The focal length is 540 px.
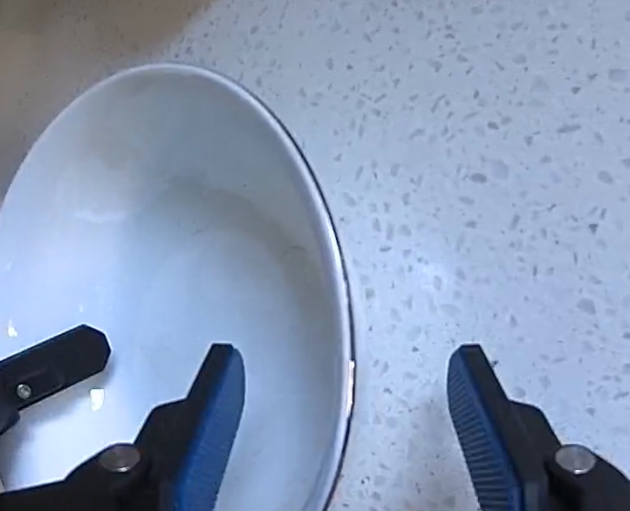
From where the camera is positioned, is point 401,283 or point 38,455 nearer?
point 401,283

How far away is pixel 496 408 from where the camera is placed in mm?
90

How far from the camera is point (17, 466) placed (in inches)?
6.87

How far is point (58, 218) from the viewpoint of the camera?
188mm

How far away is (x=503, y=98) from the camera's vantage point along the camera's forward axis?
14.6 centimetres

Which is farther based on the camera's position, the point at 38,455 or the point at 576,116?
the point at 38,455

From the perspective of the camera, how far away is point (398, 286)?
0.155m

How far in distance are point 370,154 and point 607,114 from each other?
74mm

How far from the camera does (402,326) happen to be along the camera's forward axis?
15.3cm

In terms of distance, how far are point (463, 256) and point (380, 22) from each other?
87mm

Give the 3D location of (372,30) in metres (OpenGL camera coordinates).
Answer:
(0.019, 0.077, -0.172)

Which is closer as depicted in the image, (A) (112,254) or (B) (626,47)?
(B) (626,47)

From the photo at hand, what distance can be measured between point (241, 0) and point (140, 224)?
10.3 cm

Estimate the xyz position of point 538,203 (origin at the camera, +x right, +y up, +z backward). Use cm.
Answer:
(6.1, 1.4, -13.7)

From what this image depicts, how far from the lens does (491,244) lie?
0.469ft

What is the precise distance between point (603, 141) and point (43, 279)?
7.89 inches

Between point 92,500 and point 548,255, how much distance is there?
122mm

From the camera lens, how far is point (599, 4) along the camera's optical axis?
0.435 feet

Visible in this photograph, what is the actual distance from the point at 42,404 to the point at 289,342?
4.22 inches

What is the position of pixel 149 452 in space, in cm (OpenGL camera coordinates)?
(-2.7, -3.3, -8.1)

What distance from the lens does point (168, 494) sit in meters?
0.073
